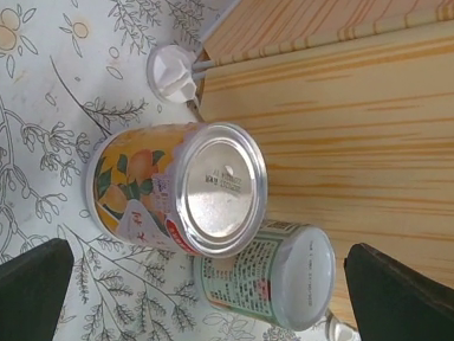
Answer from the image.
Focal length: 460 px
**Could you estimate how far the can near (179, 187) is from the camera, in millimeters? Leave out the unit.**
199

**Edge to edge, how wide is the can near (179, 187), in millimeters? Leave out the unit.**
59

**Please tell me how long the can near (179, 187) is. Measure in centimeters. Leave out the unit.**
9.5

